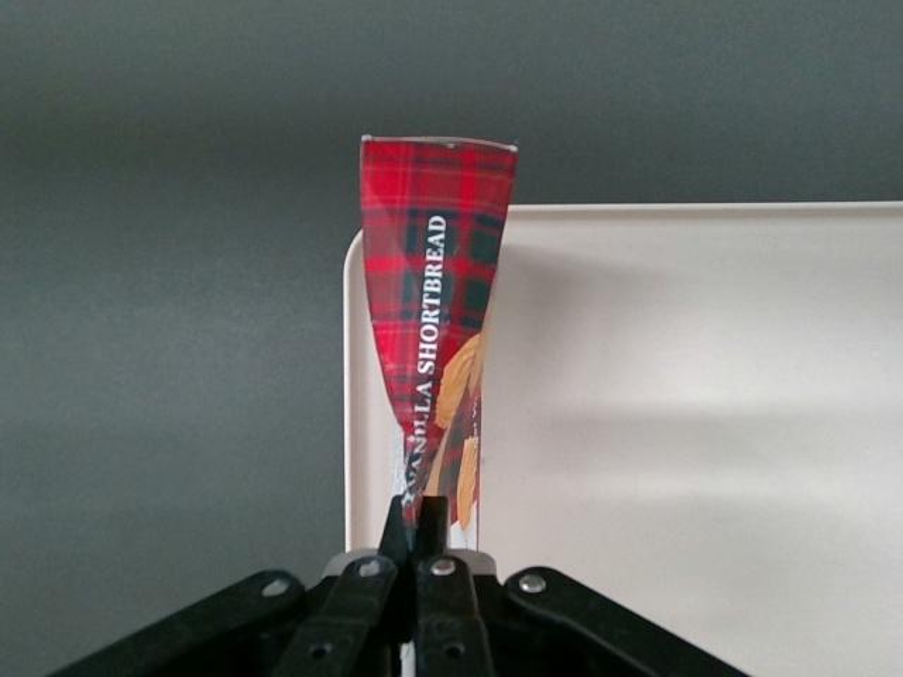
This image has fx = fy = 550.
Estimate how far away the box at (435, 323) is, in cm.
14.5
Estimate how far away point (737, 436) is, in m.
0.278
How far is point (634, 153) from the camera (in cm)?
28.2
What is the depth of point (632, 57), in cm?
28.3
